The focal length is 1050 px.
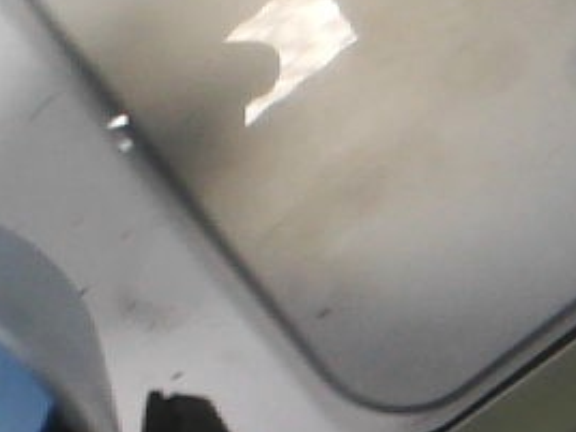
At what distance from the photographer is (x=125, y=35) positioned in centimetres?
20.4

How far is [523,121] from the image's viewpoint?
211mm

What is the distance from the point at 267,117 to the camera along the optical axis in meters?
0.207

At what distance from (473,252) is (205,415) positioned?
0.365 feet

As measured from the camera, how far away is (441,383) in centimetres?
22.0

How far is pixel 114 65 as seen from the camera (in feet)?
0.671

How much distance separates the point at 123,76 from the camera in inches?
8.07

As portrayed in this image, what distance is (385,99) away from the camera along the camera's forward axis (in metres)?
0.208

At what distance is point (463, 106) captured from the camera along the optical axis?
20.9 centimetres

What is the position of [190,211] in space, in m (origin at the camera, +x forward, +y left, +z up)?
(0.210, 0.019, 0.001)

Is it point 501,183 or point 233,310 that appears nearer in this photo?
point 501,183

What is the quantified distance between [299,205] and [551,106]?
0.166 feet

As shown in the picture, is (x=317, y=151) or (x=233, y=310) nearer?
(x=317, y=151)

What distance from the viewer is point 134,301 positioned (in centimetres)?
24.8

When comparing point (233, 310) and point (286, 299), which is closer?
point (286, 299)

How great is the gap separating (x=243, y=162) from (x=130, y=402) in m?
0.076

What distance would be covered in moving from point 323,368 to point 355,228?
0.029 meters

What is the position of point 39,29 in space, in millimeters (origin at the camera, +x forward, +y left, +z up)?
(204, 49, 37)

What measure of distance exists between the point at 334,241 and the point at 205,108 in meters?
0.037

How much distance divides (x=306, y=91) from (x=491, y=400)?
0.082 metres

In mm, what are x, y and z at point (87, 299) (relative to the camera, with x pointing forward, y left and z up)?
(247, 48, -20)
